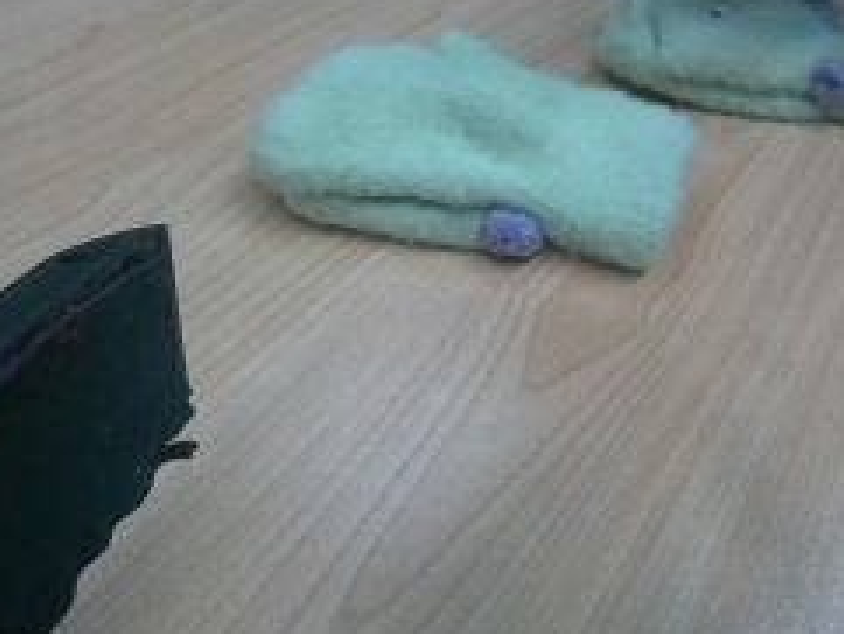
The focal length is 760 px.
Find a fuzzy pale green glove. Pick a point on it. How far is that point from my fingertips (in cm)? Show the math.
Where the fingertips would meet: at (548, 282), depth ≈ 11.4 cm
Fuzzy pale green glove: at (429, 145), depth ≈ 19.5 cm
Ahead = object depth − fingertip depth = 19.5 − 11.4 = 8.1 cm
Right of the fingertips ≈ -2.4 cm
Down from the fingertips ≈ -3.0 cm
Straight-line distance = √(ahead² + right² + down²) = √(8.1² + (-2.4)² + (-3.0)²) = 9.0 cm
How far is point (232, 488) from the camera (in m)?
0.14
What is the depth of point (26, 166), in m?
0.21
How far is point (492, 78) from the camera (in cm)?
22.7
